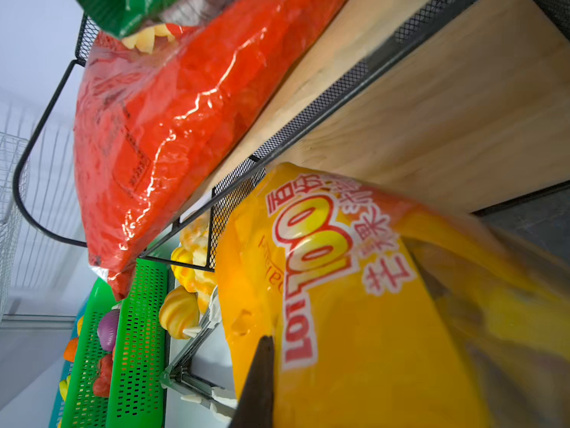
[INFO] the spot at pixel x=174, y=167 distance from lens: 4 in
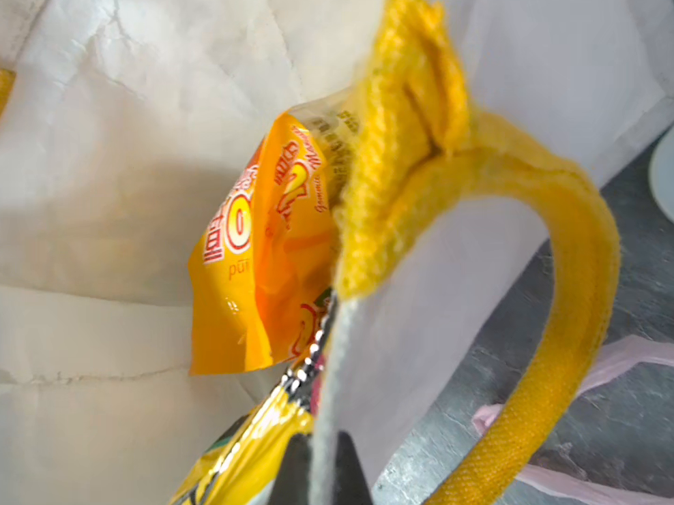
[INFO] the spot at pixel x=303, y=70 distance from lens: 10 in
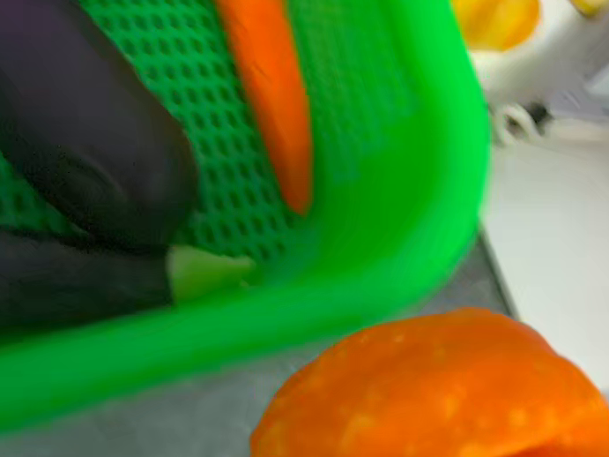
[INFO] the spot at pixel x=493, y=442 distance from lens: 3 in
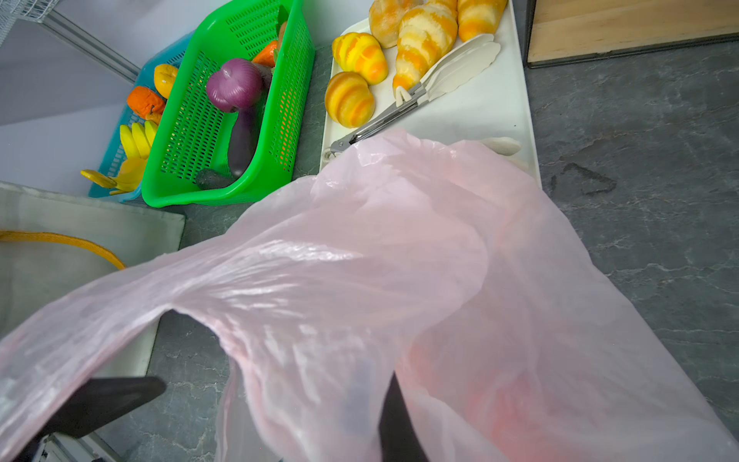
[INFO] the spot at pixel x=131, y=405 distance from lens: 7 in
